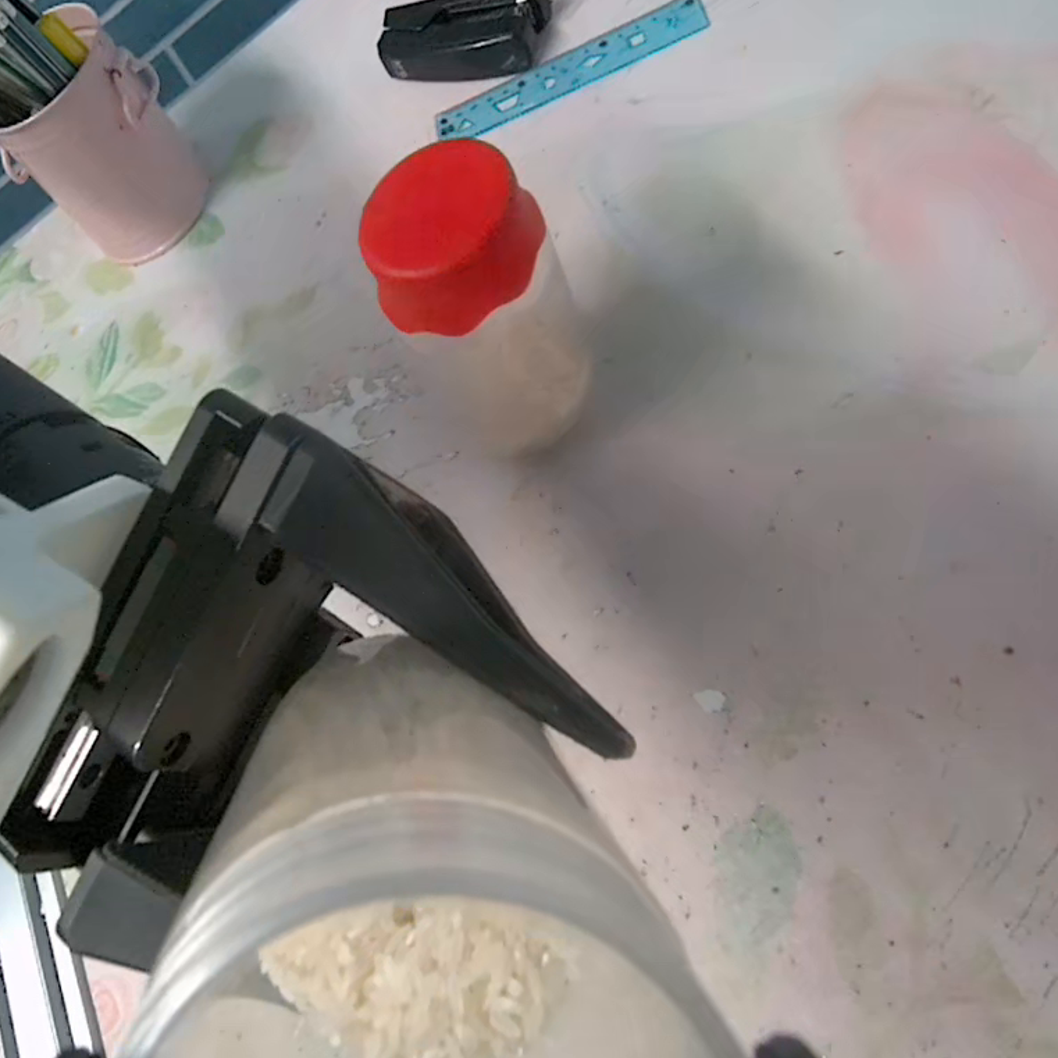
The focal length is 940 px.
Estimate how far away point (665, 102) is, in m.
0.511
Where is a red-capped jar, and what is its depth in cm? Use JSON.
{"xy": [452, 231], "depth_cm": 35.3}
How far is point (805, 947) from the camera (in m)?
0.334
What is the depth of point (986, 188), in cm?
41.9
